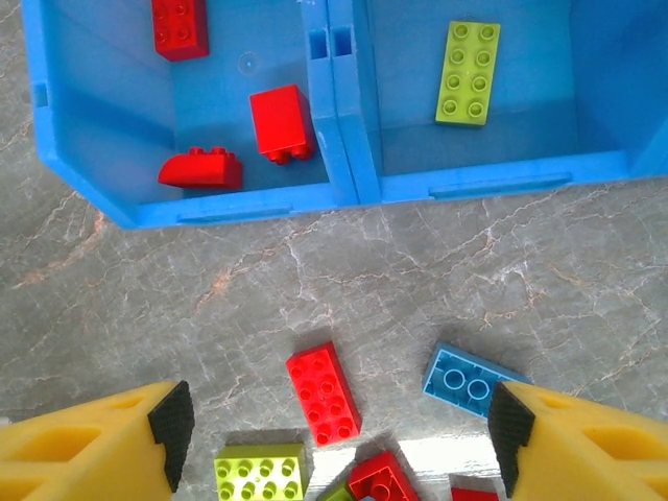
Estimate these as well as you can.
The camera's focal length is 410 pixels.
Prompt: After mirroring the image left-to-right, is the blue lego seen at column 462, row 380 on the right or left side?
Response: Left.

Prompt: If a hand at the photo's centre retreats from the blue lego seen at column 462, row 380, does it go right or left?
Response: Left.

